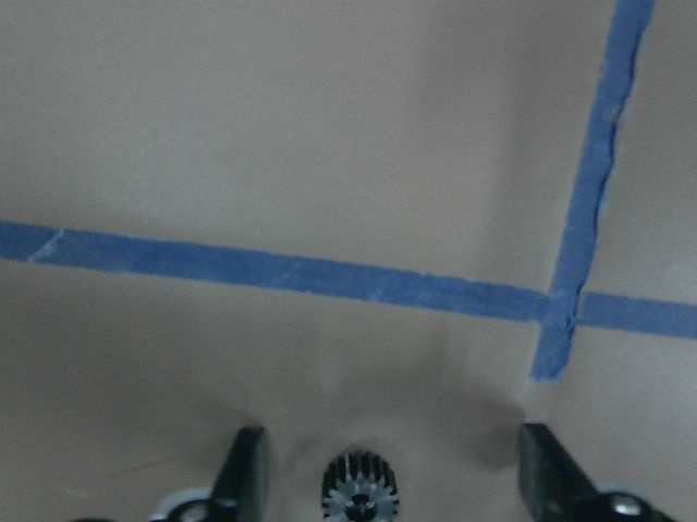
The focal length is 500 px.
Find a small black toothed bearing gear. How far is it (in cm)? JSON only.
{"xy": [359, 486], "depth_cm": 14.2}
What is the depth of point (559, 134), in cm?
13.1
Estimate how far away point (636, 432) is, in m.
0.150
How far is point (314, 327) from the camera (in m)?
0.139
